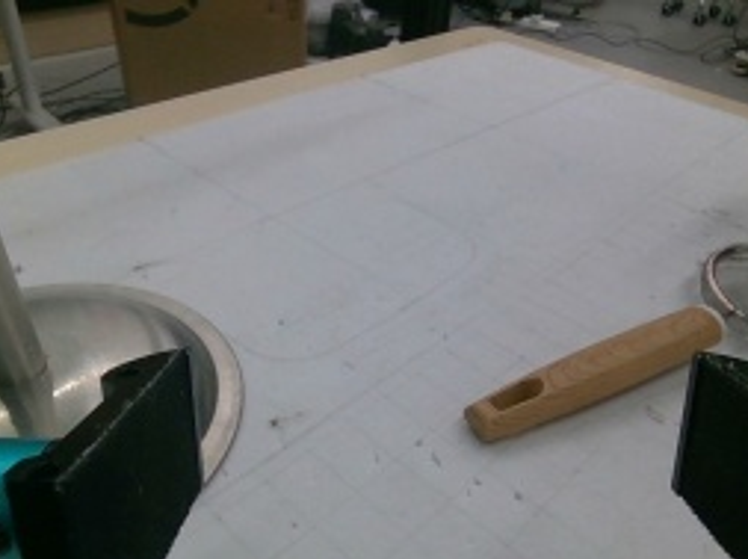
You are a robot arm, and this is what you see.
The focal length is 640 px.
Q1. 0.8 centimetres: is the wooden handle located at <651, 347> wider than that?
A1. Yes.

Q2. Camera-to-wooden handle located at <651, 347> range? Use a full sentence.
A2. The camera sees the wooden handle located at <651, 347> at a depth of 25.3 centimetres.

